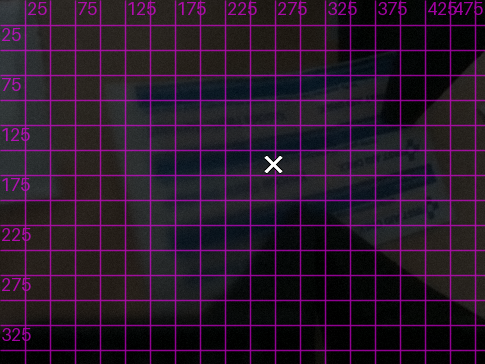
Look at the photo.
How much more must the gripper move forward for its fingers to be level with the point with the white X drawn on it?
12 mm.
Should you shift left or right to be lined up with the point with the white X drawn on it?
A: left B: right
A: left
